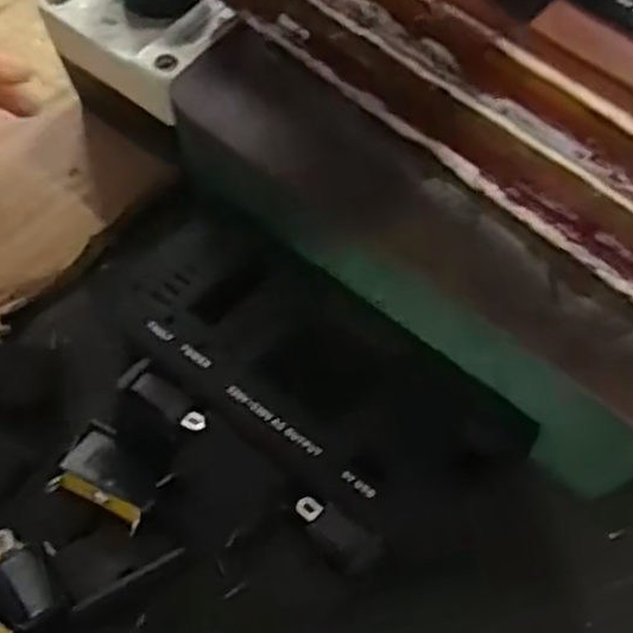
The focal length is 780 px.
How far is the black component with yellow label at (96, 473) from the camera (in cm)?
24.5
